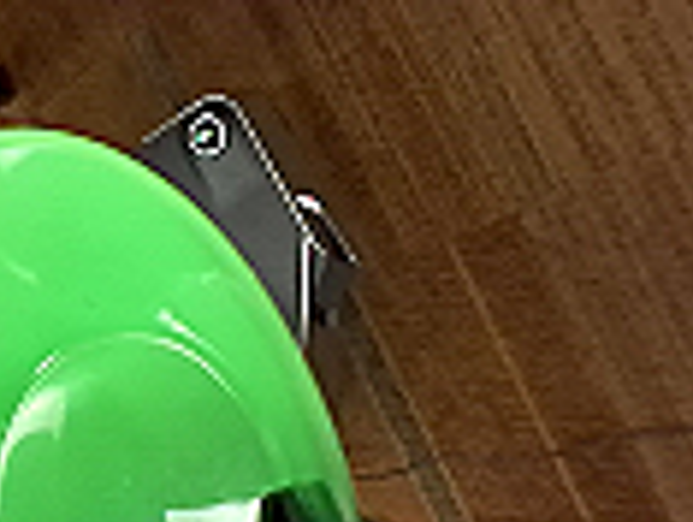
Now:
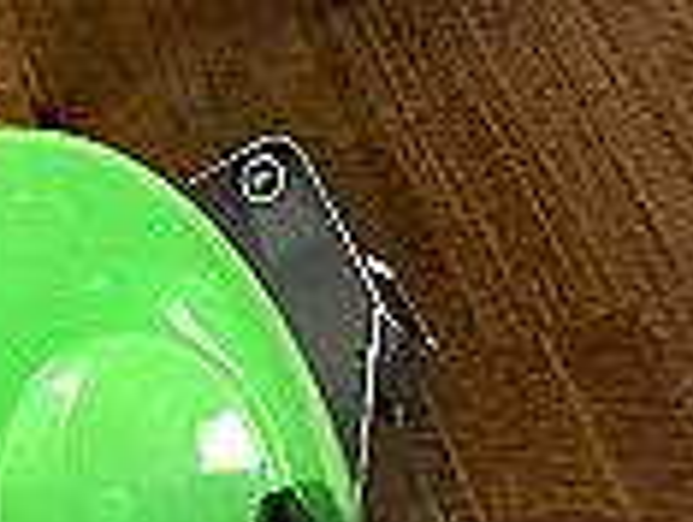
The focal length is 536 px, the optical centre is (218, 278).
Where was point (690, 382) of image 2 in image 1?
[558, 270]
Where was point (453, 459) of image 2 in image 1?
[381, 349]
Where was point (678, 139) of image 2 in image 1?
[550, 68]
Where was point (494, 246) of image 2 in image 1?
[408, 169]
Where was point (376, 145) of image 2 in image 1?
[305, 85]
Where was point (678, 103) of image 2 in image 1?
[551, 37]
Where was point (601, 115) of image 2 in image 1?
[491, 49]
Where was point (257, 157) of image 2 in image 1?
[201, 115]
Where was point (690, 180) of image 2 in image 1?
[559, 103]
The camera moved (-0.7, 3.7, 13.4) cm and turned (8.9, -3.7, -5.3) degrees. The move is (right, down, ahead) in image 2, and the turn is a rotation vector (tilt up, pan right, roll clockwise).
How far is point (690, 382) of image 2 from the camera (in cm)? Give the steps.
Match in image 1: (558, 270)
Lens distortion: small
Corrected for the turn = (558, 270) rotated by (-8.9, 3.7, 5.3) degrees = (610, 390)
Disparity in x = 610 − 690 = -80 px
Pixels from centre = 610 − 218 = 392 px
Depth = (focal length × move right − pixels from centre × move ahead) ÷ disparity = (536 × (-0.7) − 392 × 13.4) ÷ (-80) = (-375.2 − 5252.8) ÷ (-80) = -5628 ÷ (-80) = 70.3 cm
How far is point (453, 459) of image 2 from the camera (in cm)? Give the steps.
Match in image 1: (381, 349)
Lens distortion: small
Corrected for the turn = (381, 349) rotated by (-8.9, 3.7, 5.3) degrees = (415, 456)
Disparity in x = 415 − 453 = -38 px
Pixels from centre = 415 − 218 = 197 px
Depth = (focal length × move right − pixels from centre × move ahead) ÷ disparity = (536 × (-0.7) − 197 × 13.4) ÷ (-38) = (-375.2 − 2639.8) ÷ (-38) = -3015 ÷ (-38) = 79.3 cm
